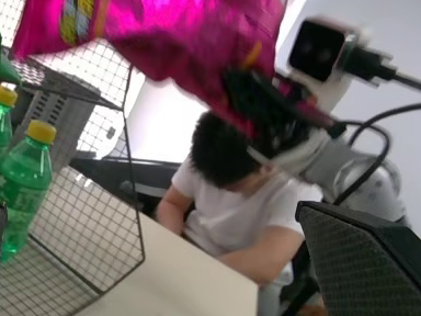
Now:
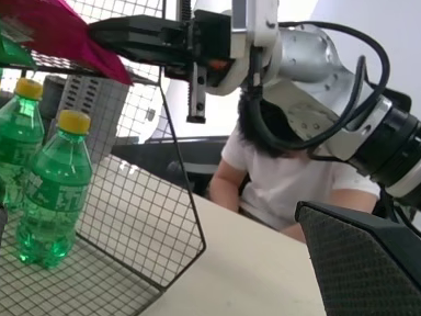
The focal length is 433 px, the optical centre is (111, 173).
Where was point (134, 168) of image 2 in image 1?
[89, 181]
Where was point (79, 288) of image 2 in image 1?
[26, 283]
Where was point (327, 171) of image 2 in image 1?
[264, 208]
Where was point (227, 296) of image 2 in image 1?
[158, 307]
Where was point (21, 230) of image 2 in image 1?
out of view
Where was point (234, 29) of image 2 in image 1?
moved
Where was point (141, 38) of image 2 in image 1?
moved
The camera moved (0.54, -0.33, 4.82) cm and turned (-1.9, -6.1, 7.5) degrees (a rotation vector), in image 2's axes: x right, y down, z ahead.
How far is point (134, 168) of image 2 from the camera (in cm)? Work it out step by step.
Match in image 1: (89, 181)
Lens distortion: small
Without the rotation = (89, 181) rotated by (1.9, 6.1, -7.5) degrees = (135, 166)
Disparity in y = 166 - 168 = -2 px, too small to triangulate
Estimated depth ≈ 81.3 cm
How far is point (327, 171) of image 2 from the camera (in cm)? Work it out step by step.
Match in image 1: (264, 208)
Lens distortion: small
Without the rotation = (264, 208) rotated by (1.9, 6.1, -7.5) degrees = (320, 171)
Disparity in x = 320 - 327 = -7 px, too small to triangulate
Estimated depth ≈ 97.9 cm
